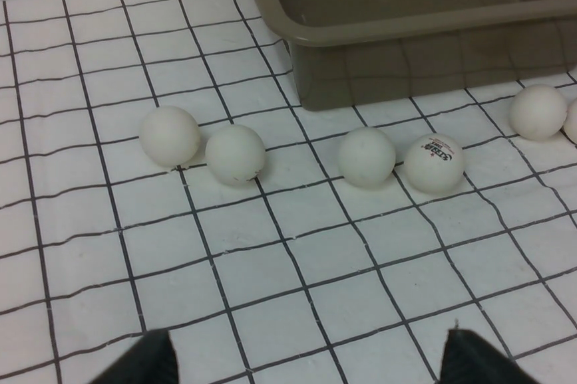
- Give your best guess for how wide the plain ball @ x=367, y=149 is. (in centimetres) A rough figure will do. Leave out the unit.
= 4
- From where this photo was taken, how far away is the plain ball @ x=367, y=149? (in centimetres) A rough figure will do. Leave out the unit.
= 40
